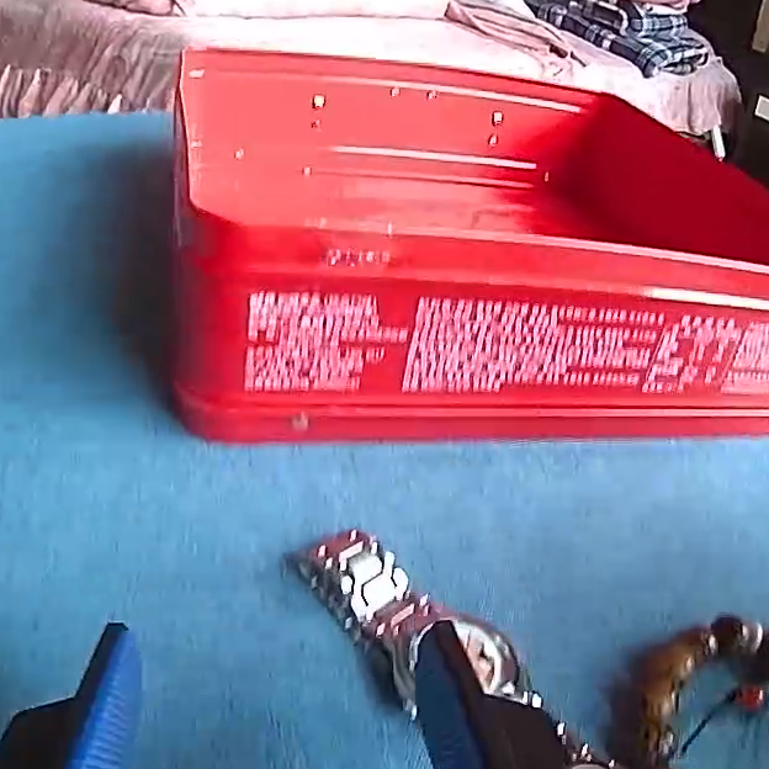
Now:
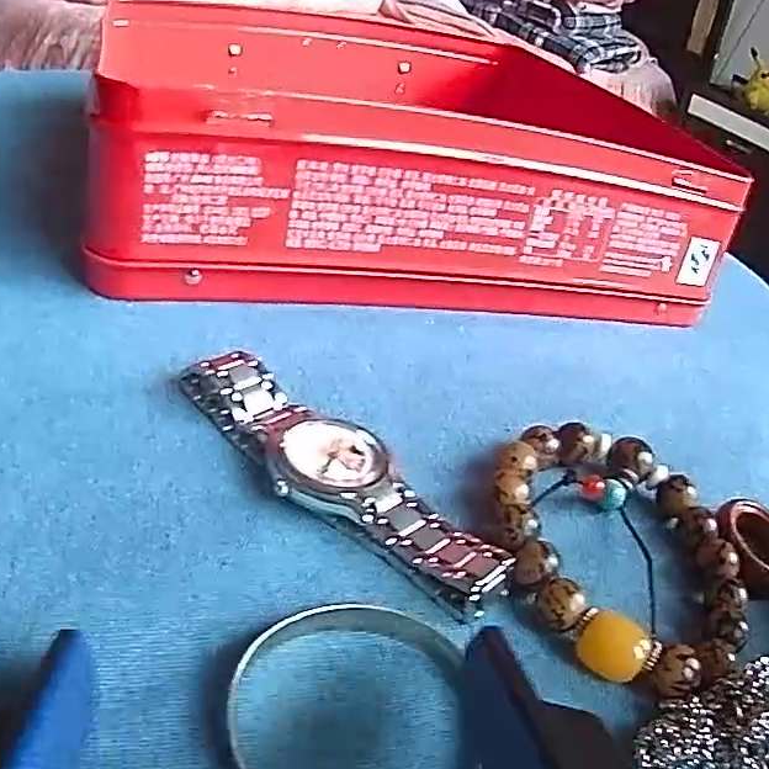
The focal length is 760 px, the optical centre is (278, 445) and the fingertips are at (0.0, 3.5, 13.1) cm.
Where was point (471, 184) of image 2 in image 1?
[600, 316]
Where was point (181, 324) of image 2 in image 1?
[289, 481]
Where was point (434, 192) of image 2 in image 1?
[561, 327]
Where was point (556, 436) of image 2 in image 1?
[712, 636]
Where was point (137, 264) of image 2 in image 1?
[239, 410]
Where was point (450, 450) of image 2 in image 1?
[578, 640]
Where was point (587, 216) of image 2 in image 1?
[713, 339]
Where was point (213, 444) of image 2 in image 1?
[333, 642]
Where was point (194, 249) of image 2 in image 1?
[301, 395]
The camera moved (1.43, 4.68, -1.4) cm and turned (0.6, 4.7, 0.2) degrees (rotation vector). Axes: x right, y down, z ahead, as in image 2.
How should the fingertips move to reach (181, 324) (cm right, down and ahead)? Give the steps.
Same point in image 1: (289, 481)
Lens distortion: small
Without the rotation = (289, 481) rotated by (-0.6, -4.7, -0.2) degrees = (227, 489)
Disparity in y = 489 - 324 = 165 px
Pixels from centre = 489 - 445 = 44 px
Depth = (focal length × move down - pixels from centre × move ahead) / disparity = (760 × 4.68 - 44 × (-1.4)) / 165 = (3556.8 - (-61.6)) / 165 = 3618.4 / 165 = 21.9 cm
Right of the camera = (x - centre x) × depth / focal length = (181 - 278) × 21.9 / 760 = -2.8 cm
Down from the camera = (y - centre y) × depth / focal length = (324 - 445) × 21.9 / 760 = -3.5 cm
Offset = (right, down, depth) - fingertips = (-2.8, -3.5, 21.9) - (0.0, 3.5, 13.1) = (-2.8, -7.0, 8.8) cm
Is that point where the fingertips would close? no
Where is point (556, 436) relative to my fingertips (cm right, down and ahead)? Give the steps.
Same point in image 1: (712, 636)
Lens distortion: too large to triangulate
Depth ≈ 18.7 cm
Right of the camera ≈ 7.2 cm
Down from the camera ≈ -0.2 cm
Offset = (right, down, depth) - fingertips = (7.2, -0.2, 18.7) - (0.0, 3.5, 13.1) = (7.2, -3.7, 5.6) cm
Is that point where the fingertips would close? no
